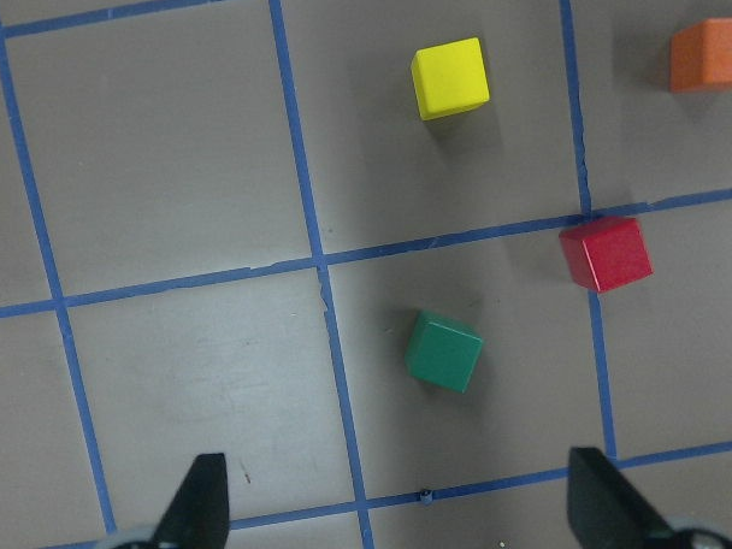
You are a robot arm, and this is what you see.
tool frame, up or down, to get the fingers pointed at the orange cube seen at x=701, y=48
Up.
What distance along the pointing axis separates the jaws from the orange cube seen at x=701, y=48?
Roughly 29.9 centimeters.
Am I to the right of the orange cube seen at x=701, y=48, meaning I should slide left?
Nope.
